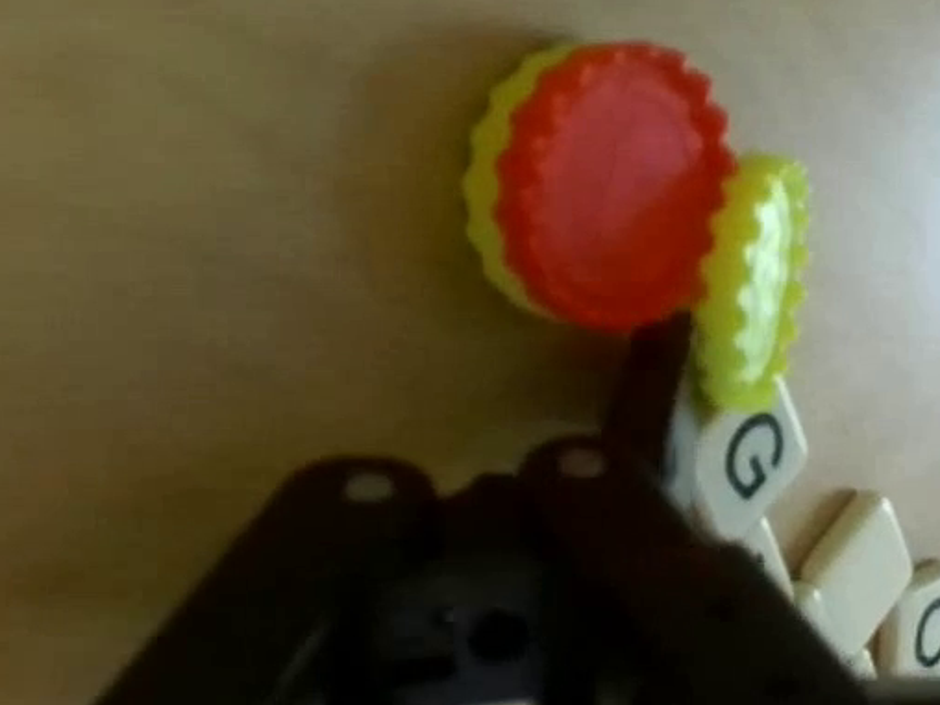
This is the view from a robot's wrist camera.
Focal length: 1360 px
Seen from the camera, the orange-red disc near <618, 187> lies at a depth of 5.6 inches.
Taking its longest dimension, the yellow disc near <754, 280> measures about 1.2 inches.
